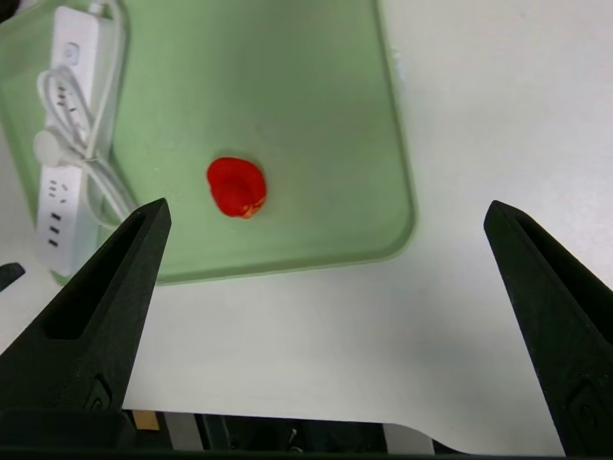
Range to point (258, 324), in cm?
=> Approximately 36.6 cm
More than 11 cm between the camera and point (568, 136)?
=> Yes
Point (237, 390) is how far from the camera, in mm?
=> Approximately 391 mm
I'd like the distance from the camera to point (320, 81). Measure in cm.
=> Approximately 29.8 cm
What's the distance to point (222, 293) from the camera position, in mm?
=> Approximately 371 mm
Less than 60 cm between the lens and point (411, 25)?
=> Yes
